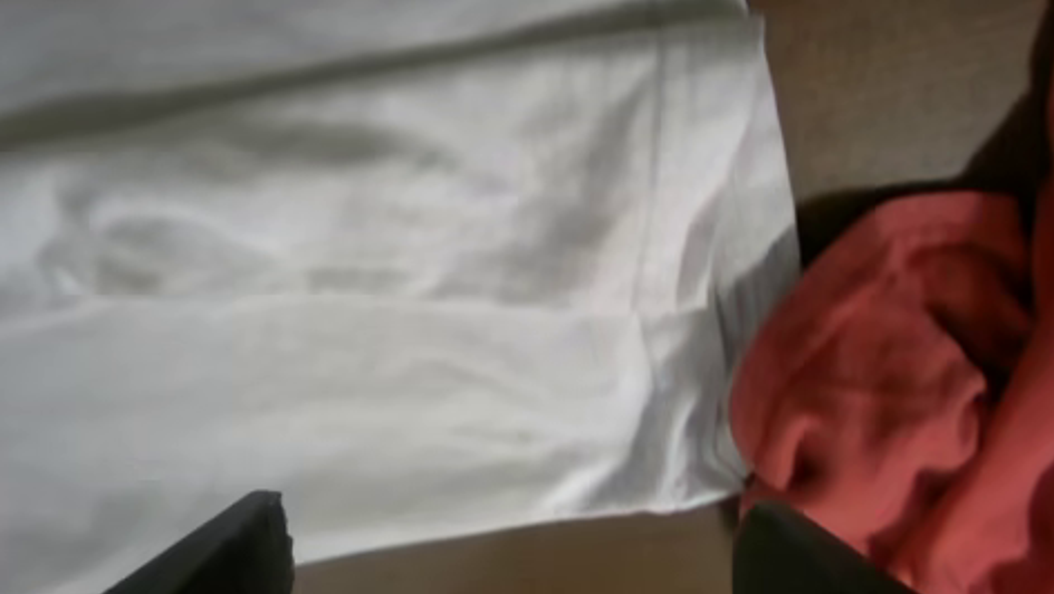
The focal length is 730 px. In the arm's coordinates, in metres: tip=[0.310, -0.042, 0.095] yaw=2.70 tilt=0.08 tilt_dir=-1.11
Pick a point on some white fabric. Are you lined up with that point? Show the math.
White fabric: at (298, 166)
Spot straight below the gripper: (540, 250)
Gap right in the image ≈ -0.064 m
Gap up in the image ≈ 0.021 m
Image right, in the arm's axes = (cos(yaw), sin(yaw)) = (cos(2.70), sin(2.70)) = (-0.904, 0.427)
Image up, in the arm's axes = (-sin(yaw), cos(yaw)) = (-0.427, -0.904)
Move = gap right × image right + gap up × image up = -0.064 × (-0.904, 0.427) + 0.021 × (-0.427, -0.904) = (0.049, -0.046) m
Goal = tip + move = (0.310, -0.042) + (0.049, -0.046) = (0.359, -0.088) m
Distance to move = √(0.049² + (-0.046)²) = 0.067 m
Lined up (within 0.02 m)? 0.067 ≥ 0.02, so no
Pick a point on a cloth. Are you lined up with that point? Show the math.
Cloth: at (981, 394)
Spot straight below the gripper: (540, 250)
Gap right in the image ≈ 0.110 m
Gap up in the image ≈ -0.027 m
Image right, in the arm's axes = (cos(yaw), sin(yaw)) = (cos(2.70), sin(2.70)) = (-0.904, 0.427)
Image up, in the arm's axes = (-sin(yaw), cos(yaw)) = (-0.427, -0.904)
Move = gap right × image right + gap up × image up = 0.110 × (-0.904, 0.427) + (-0.027) × (-0.427, -0.904) = (-0.088, 0.071) m
Goal = tip + move = (0.310, -0.042) + (-0.088, 0.071) = (0.222, 0.029) m
Distance to move = √((-0.088)² + 0.071²) = 0.113 m
Lined up (within 0.02 m)? 0.113 ≥ 0.02, so no
